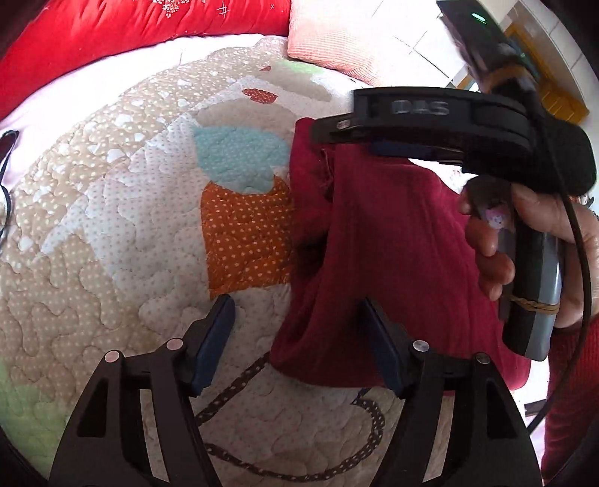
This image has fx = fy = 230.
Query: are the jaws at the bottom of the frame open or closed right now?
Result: open
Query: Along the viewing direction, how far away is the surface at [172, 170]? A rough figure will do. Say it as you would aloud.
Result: Fourteen centimetres.
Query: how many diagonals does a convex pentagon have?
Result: A convex pentagon has five diagonals.
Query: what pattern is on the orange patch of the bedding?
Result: small light polka dots
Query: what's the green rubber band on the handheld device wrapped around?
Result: The band is tan, not green; it's around the handle
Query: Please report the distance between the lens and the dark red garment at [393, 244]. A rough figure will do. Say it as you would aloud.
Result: Sixteen centimetres.
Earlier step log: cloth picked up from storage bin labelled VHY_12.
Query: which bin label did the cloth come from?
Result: VHY_12
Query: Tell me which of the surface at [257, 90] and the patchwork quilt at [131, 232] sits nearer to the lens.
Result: The patchwork quilt at [131, 232].
